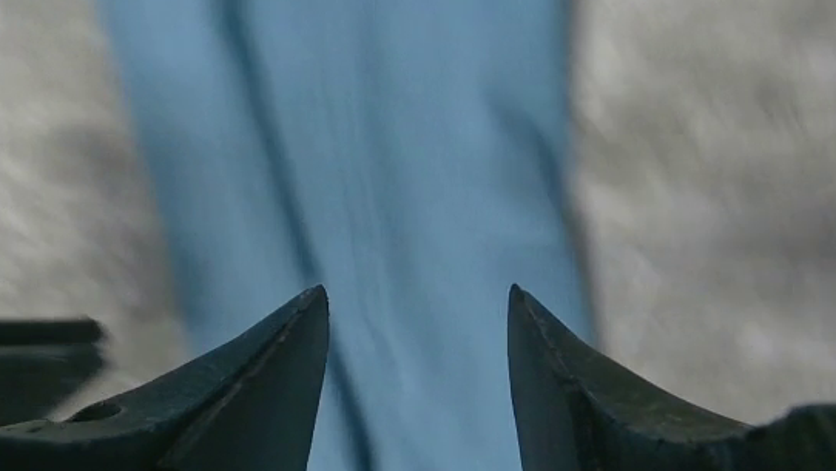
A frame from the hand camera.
The gripper's remaining advance to be level with the blue cloth at (340, 33) is 102 millimetres.
Laterally, the blue cloth at (340, 33) lies away from the gripper tips by 28 millimetres to the left.
